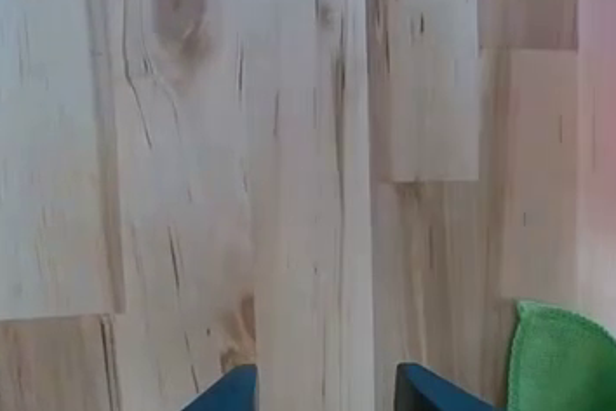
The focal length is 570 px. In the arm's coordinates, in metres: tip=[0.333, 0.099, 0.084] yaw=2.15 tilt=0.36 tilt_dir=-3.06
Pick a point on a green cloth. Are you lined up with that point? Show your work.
Green cloth: at (589, 399)
Going straight down, the gripper lands at: (260, 331)
Offset right in the picture ≈ 0.130 m
Offset up in the picture ≈ -0.029 m
Picture right, in the arm's axes = (cos(yaw), sin(yaw)) = (cos(2.15), sin(2.15)) = (-0.547, 0.837)
Picture up, in the arm's axes = (-sin(yaw), cos(yaw)) = (-0.837, -0.547)
Move = offset right × picture right + offset up × picture up = 0.130 × (-0.547, 0.837) + (-0.029) × (-0.837, -0.547) = (-0.047, 0.125) m
Target = tip + move = (0.333, 0.099) + (-0.047, 0.125) = (0.286, 0.224) m
Length of the move = √((-0.047)² + 0.125²) = 0.134 m
Lined up (within 0.02 m)? 0.134 ≥ 0.02, so no
